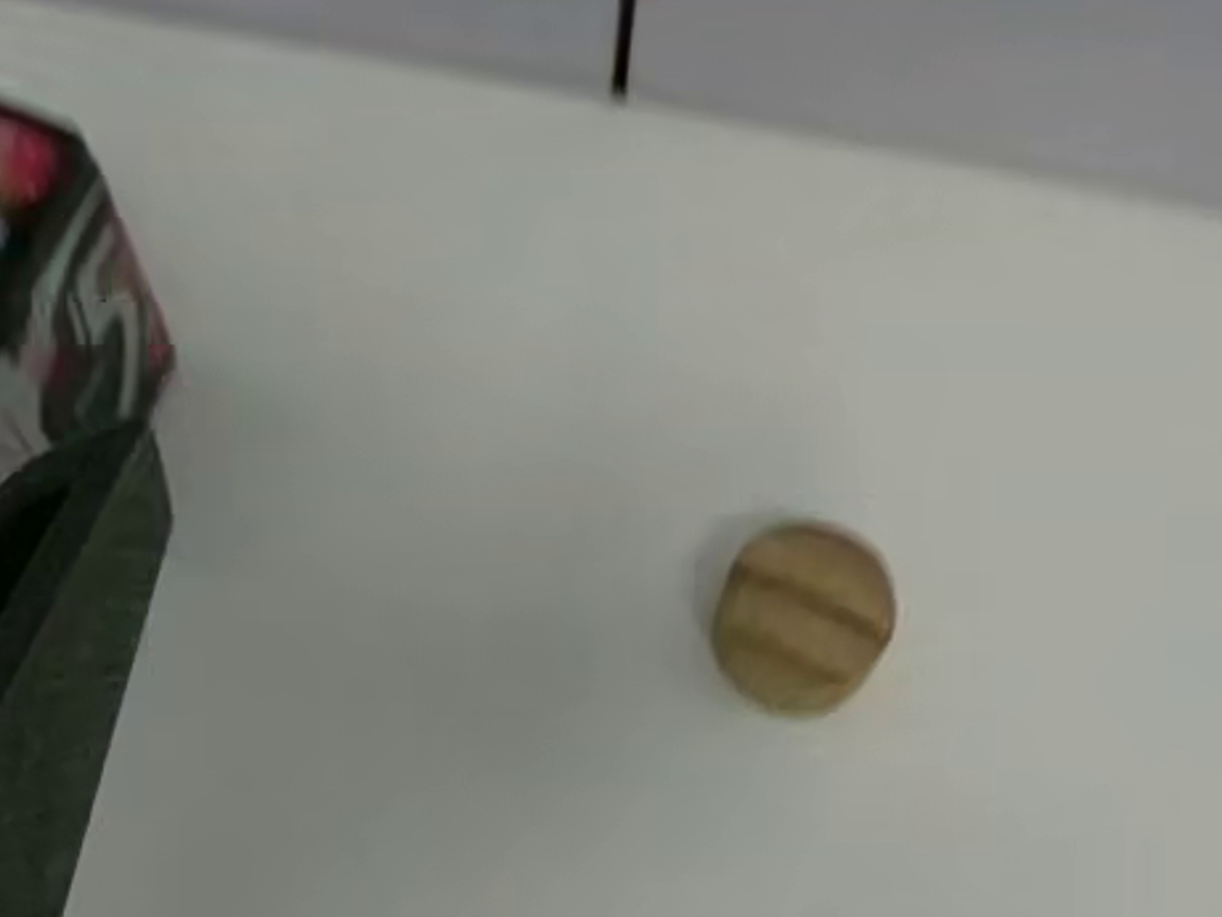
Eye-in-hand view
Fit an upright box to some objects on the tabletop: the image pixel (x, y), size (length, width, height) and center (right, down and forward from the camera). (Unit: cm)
- round wooden block: [804, 613], [3.2, 3.0, 2.3], [3.5, 3.2, 32.2] cm

